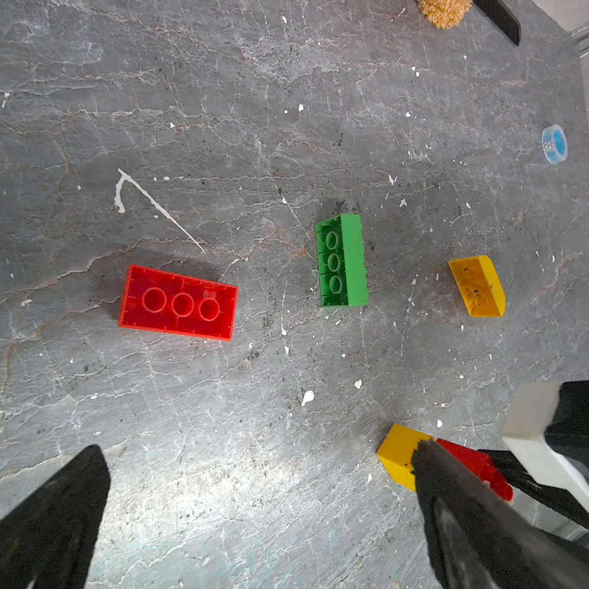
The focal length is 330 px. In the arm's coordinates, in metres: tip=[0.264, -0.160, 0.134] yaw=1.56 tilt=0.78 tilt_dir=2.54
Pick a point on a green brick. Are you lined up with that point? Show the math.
Green brick: at (343, 283)
Spot straight below the gripper: (166, 400)
Offset right in the picture ~ 0.119 m
Offset up in the picture ~ 0.071 m
Picture right, in the arm's axes = (cos(yaw), sin(yaw)) = (cos(1.56), sin(1.56)) = (0.011, 1.000)
Picture up, in the arm's axes = (-sin(yaw), cos(yaw)) = (-1.000, 0.011)
Move = offset right * picture right + offset up * picture up = 0.119 * (0.011, 1.000) + 0.071 * (-1.000, 0.011) = (-0.070, 0.120) m
Target = tip + move = (0.264, -0.160) + (-0.070, 0.120) = (0.194, -0.040) m
Distance to move = sqrt((-0.070)**2 + 0.120**2) = 0.139 m
Lined up (within 0.02 m)? 0.139 >= 0.02, so no
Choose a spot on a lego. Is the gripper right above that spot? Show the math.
Lego: at (170, 303)
Spot straight below the gripper: (166, 400)
Offset right in the picture ~ -0.006 m
Offset up in the picture ~ 0.053 m
Picture right, in the arm's axes = (cos(yaw), sin(yaw)) = (cos(1.56), sin(1.56)) = (0.011, 1.000)
Picture up, in the arm's axes = (-sin(yaw), cos(yaw)) = (-1.000, 0.011)
Move = offset right * picture right + offset up * picture up = -0.006 * (0.011, 1.000) + 0.053 * (-1.000, 0.011) = (-0.053, -0.005) m
Target = tip + move = (0.264, -0.160) + (-0.053, -0.005) = (0.211, -0.165) m
Distance to move = sqrt((-0.053)**2 + (-0.005)**2) = 0.053 m
Lined up (within 0.02 m)? 0.053 >= 0.02, so no
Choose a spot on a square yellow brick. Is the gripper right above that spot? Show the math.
Square yellow brick: at (402, 440)
Spot straight below the gripper: (166, 400)
Offset right in the picture ~ 0.186 m
Offset up in the picture ~ -0.044 m
Picture right, in the arm's axes = (cos(yaw), sin(yaw)) = (cos(1.56), sin(1.56)) = (0.011, 1.000)
Picture up, in the arm's axes = (-sin(yaw), cos(yaw)) = (-1.000, 0.011)
Move = offset right * picture right + offset up * picture up = 0.186 * (0.011, 1.000) + (-0.044) * (-1.000, 0.011) = (0.046, 0.186) m
Target = tip + move = (0.264, -0.160) + (0.046, 0.186) = (0.310, 0.026) m
Distance to move = sqrt(0.046**2 + 0.186**2) = 0.192 m
Lined up (within 0.02 m)? 0.192 >= 0.02, so no
